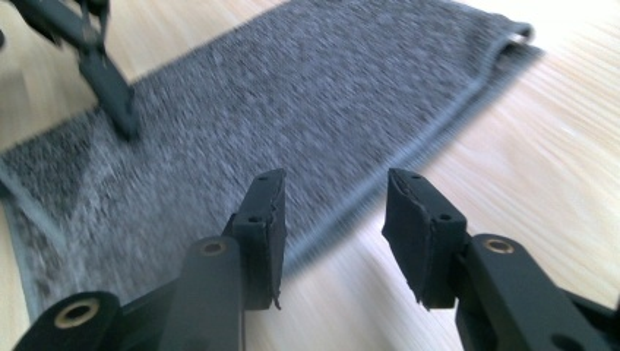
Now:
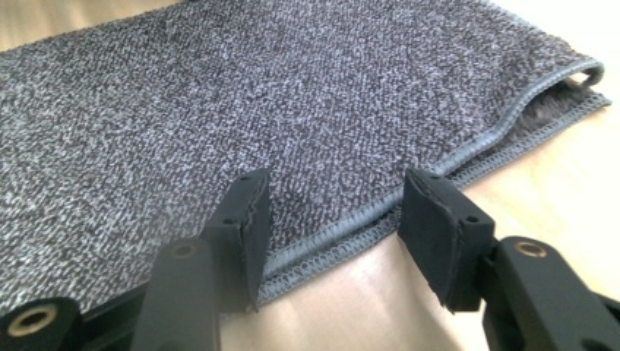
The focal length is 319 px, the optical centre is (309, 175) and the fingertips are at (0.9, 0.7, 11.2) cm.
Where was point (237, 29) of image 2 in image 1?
[268, 50]
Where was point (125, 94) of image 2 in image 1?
[199, 113]
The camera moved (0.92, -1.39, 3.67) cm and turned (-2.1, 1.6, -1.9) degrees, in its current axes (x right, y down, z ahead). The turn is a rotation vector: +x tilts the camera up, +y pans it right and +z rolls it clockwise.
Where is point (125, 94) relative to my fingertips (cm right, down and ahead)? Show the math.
Same point in image 1: (199, 113)
Lens distortion: small
Corrected for the turn = (199, 113) rotated by (2.1, -1.6, 1.9) degrees = (190, 96)
Disparity in x = 190 - 125 = 65 px
Pixels from centre = 190 - 309 = -119 px
Depth = (focal length × move right - pixels from centre × move ahead) / disparity = (319 × 0.92 - (-119) × 3.67) / 65 = (293.48 - (-436.73)) / 65 = 730.21 / 65 = 11.2 cm
Right of the camera = (x - centre x) × depth / focal length = (125 - 309) × 11.2 / 319 = -6.5 cm
Down from the camera = (y - centre y) × depth / focal length = (94 - 175) × 11.2 / 319 = -2.8 cm
From the fingertips = (right, down, depth) - fingertips = (-6.5, -2.8, 11.2) - (0.9, 0.7, 11.2) = (-7.4, -3.5, 0.0) cm
Is that point where the fingertips would close? no
